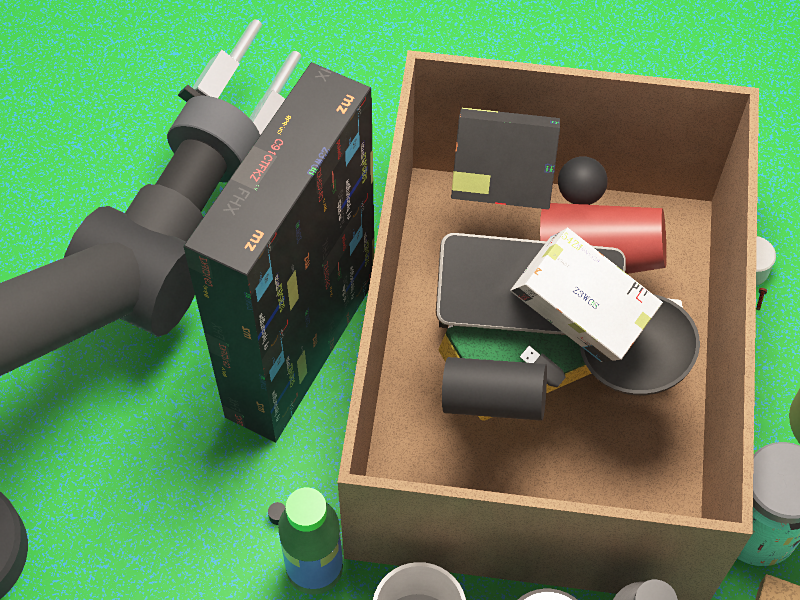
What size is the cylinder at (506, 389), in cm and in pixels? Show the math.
Real size: about 7.8 cm
Edge pixels: (442, 384), (545, 392)
Size in pixels = sqrt((545 - 442)^2 + (392 - 384)^2) = 103 px
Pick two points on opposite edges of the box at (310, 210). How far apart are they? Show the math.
Real size: about 24.7 cm
Edge pixels: (213, 370), (371, 111)
Size in pixels = sqrt((371 - 213)^2 + (370 - 111)^2) = 303 px
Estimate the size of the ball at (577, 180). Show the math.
Real size: about 4.2 cm
Edge pixels: (558, 180), (607, 180)
Size in pixels = 607 - 558 = 49 px
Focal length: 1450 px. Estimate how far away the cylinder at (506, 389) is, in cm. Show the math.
Depth = focal length * real size / size in pixels = 1450 * 7.8 / 103 = 109.8 cm
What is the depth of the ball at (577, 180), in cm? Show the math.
Depth = focal length * real size / size in pixels = 1450 * 4.2 / 49 = 124.3 cm
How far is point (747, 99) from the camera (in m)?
1.235
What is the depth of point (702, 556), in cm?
109.2
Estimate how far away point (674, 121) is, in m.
1.275
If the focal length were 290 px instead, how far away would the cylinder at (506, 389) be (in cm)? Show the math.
Depth = focal length * real size / size in pixels = 290 * 7.8 / 103 = 22.0 cm
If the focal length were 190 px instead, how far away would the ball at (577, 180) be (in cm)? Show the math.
Depth = focal length * real size / size in pixels = 190 * 4.2 / 49 = 16.3 cm
